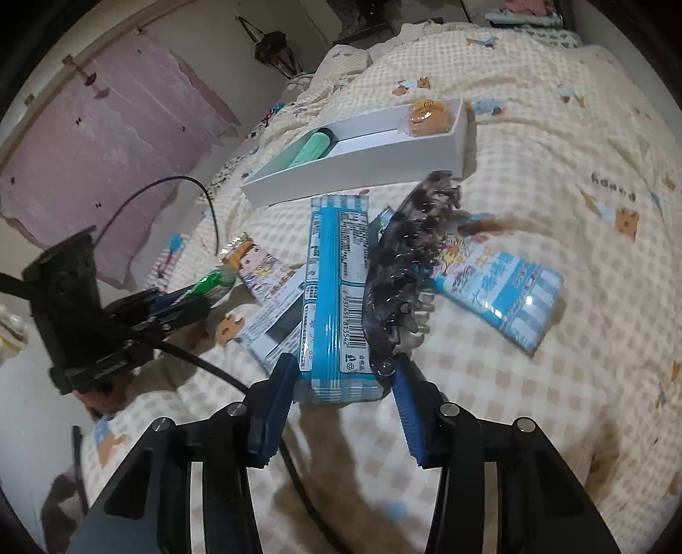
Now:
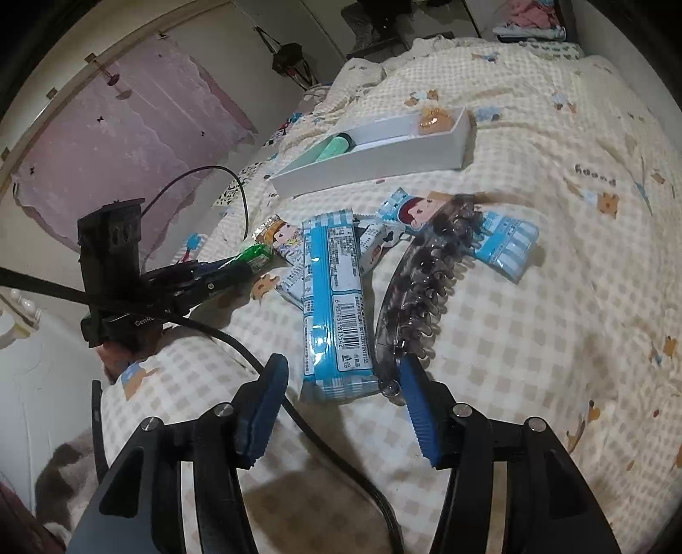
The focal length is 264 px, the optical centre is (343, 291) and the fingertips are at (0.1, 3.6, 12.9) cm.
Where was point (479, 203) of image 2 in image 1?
[486, 232]
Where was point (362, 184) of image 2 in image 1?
[345, 193]
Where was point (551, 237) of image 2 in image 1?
[572, 279]
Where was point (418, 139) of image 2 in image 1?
[412, 142]
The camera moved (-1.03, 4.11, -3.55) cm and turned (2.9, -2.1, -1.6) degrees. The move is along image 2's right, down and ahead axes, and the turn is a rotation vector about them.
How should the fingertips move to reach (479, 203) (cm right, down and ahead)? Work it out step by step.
Same point in image 1: (486, 232)
Lens distortion: too large to triangulate
Depth ≈ 17.9 cm
Right of the camera ≈ 10.6 cm
Down from the camera ≈ -6.9 cm
From the fingertips = (right, down, depth) - fingertips = (10.6, -6.9, 17.9) - (0.1, 3.6, 12.9) = (10.5, -10.5, 5.0) cm
Would closing now pinch that exact spot? no
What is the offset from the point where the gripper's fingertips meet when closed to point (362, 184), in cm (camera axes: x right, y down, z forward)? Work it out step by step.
Same point in image 1: (345, 193)
Lens distortion: too large to triangulate
Depth ≈ 28.3 cm
Right of the camera ≈ 2.2 cm
Down from the camera ≈ -12.3 cm
From the fingertips = (right, down, depth) - fingertips = (2.2, -12.3, 28.3) - (0.1, 3.6, 12.9) = (2.1, -15.9, 15.4) cm
Would closing now pinch that exact spot? no
